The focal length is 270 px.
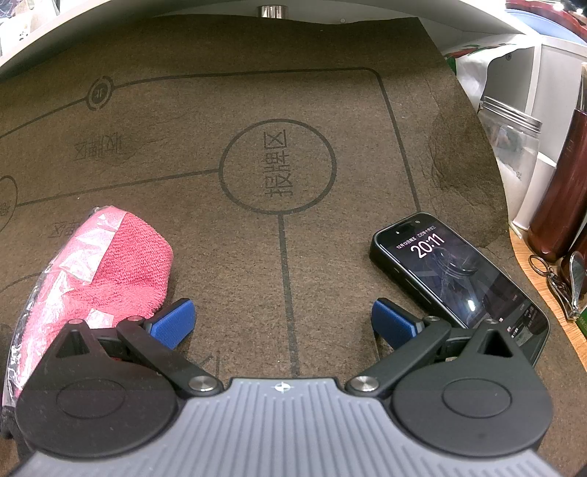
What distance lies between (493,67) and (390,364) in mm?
277

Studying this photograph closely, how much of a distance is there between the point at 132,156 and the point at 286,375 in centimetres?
24.6

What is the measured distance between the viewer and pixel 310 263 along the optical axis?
0.180 metres

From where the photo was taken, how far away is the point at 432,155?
0.704 ft

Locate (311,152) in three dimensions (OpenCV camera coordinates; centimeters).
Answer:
(1.8, -8.4, 23.2)

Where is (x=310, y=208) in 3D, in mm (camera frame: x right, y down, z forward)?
(15, -31, 213)

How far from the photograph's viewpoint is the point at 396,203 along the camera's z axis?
212mm

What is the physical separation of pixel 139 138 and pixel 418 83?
0.951 ft

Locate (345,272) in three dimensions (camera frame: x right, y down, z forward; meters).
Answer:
(0.035, 0.015, 0.175)

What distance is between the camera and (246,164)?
232mm

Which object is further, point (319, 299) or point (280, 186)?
point (280, 186)

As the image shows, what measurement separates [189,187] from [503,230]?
27.5 centimetres

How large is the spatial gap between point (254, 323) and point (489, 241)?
0.635 feet

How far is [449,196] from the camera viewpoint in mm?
204

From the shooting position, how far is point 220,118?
23.9 cm

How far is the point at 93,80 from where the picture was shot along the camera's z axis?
0.213m

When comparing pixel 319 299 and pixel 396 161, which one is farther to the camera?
pixel 396 161

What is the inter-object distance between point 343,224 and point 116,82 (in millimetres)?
285

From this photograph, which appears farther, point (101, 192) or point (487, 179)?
point (101, 192)

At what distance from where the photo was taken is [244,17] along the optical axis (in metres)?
0.234

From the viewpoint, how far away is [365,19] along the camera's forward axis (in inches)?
9.86
